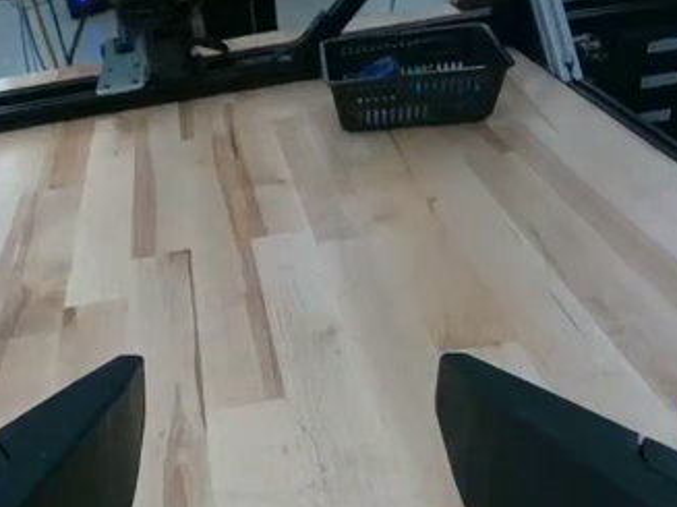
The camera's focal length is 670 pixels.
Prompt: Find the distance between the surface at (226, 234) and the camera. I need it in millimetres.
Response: 481 mm

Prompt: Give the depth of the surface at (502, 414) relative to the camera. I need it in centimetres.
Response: 8.9 cm

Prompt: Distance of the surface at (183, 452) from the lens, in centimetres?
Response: 32.6 cm

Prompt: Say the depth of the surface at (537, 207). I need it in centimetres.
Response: 49.2 cm

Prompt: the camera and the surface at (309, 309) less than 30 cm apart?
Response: No

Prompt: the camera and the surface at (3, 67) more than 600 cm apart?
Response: No

